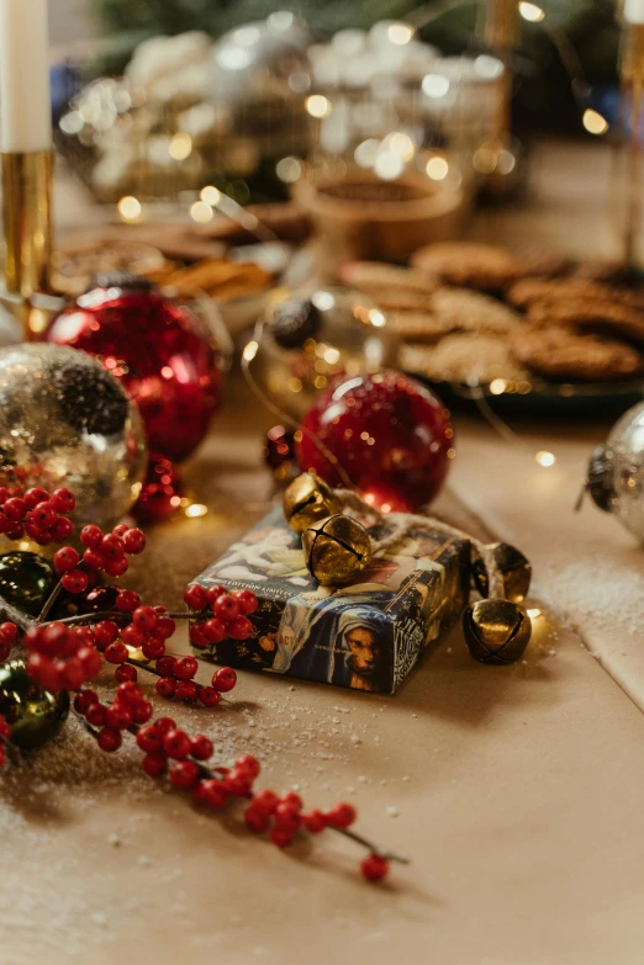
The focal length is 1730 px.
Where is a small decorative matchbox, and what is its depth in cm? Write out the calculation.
Position in the image: (342, 614)
Edge pixels: (196, 582), (465, 602)
Size in the image = √((465 - 196)² + (602 - 582)²) = 270 px
Physical size ≈ 9.7 cm
Distance = focal length × physical size / size in the image = 1730 × 9.7 / 270 = 62.2 cm
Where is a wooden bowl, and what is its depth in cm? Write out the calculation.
Position in the image: (378, 215)
Edge pixels: (310, 217), (466, 212)
Size in the image = √((466 - 310)² + (217 - 212)²) = 156 px
Physical size ≈ 9.7 cm
Distance = focal length × physical size / size in the image = 1730 × 9.7 / 156 = 107.6 cm
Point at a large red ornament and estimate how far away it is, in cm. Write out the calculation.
Position in the image: (149, 356)
Edge pixels: (93, 287), (206, 428)
Size in the image = √((206 - 93)² + (428 - 287)²) = 181 px
Physical size ≈ 7.9 cm
Distance = focal length × physical size / size in the image = 1730 × 7.9 / 181 = 75.5 cm
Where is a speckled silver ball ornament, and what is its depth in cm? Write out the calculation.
Position in the image: (317, 344)
Edge pixels: (249, 372), (384, 314)
Size in the image = √((384 - 249)² + (372 - 314)²) = 147 px
Physical size ≈ 6.9 cm
Distance = focal length × physical size / size in the image = 1730 × 6.9 / 147 = 81.2 cm
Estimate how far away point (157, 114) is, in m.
1.163
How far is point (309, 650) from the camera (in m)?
0.618
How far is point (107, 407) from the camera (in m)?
0.669
